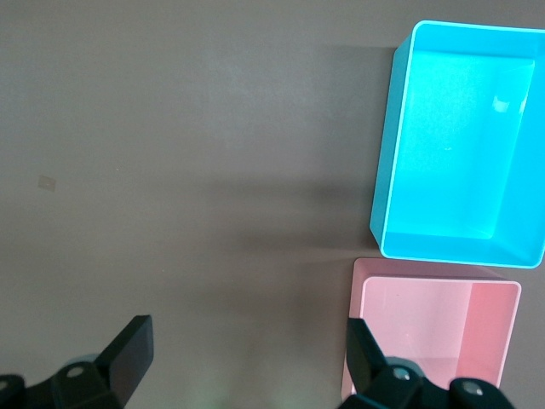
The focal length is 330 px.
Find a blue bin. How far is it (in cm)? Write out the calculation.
Position in the image: (388, 170)
Endpoints: (455, 263), (473, 25)
Size in the image = √((473 − 455)² + (263 − 25)²) = 239 px
Physical size ≈ 32.6 cm
Distance = focal length × physical size ÷ size in the image = 330 × 32.6 ÷ 239 = 45.0 cm
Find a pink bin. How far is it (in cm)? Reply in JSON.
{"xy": [427, 333], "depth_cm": 62.2}
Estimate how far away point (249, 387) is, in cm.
66.2
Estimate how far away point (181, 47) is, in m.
0.517
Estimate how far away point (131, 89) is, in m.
0.533
